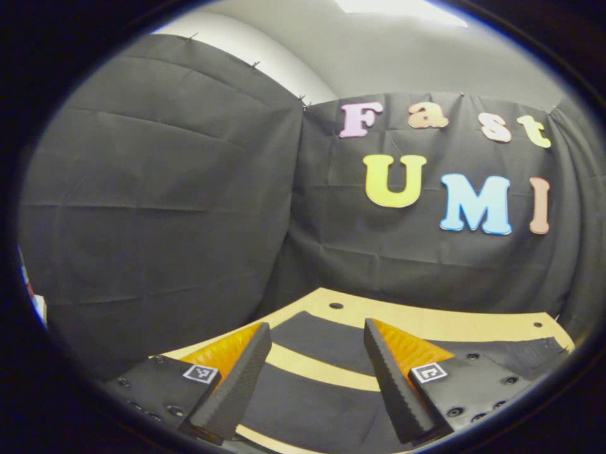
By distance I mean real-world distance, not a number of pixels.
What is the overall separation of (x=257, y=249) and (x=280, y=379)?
1176mm

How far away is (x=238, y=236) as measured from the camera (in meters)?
1.30

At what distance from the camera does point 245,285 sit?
4.550 ft

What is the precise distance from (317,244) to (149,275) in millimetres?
1130

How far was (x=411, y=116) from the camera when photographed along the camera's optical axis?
1.04 m

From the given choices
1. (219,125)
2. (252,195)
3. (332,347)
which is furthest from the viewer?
(252,195)

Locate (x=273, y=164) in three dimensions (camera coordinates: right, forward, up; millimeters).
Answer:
(-232, 1482, 550)

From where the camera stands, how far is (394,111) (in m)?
1.12

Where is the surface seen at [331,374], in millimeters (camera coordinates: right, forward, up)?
(63, 375, -422)

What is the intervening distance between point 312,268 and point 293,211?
538 millimetres

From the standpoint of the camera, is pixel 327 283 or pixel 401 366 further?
pixel 327 283

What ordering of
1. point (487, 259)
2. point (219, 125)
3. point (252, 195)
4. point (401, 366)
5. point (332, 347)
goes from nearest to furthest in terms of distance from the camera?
point (401, 366), point (332, 347), point (487, 259), point (219, 125), point (252, 195)

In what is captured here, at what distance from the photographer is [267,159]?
1.42m

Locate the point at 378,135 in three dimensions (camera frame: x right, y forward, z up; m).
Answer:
(0.508, 1.195, 0.721)

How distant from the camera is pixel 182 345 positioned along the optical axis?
2.844ft

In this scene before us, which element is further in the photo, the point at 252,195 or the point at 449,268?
the point at 252,195

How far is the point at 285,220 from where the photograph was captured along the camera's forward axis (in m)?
1.69

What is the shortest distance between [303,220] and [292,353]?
1192 millimetres

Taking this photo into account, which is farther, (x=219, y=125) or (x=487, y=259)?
(x=219, y=125)

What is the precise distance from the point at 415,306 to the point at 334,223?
815 mm

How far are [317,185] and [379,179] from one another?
1.620 feet

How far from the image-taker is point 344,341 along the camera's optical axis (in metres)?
0.55

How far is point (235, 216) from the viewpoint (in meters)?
1.26
